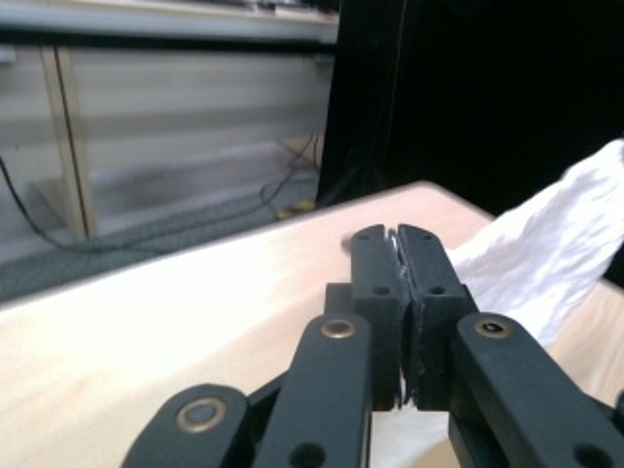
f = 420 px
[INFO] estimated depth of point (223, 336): 38.2 cm.
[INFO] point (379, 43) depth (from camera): 128.5 cm.
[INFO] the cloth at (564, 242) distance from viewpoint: 24.5 cm.
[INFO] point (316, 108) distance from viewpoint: 196.4 cm.
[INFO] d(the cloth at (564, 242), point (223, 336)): 28.2 cm.
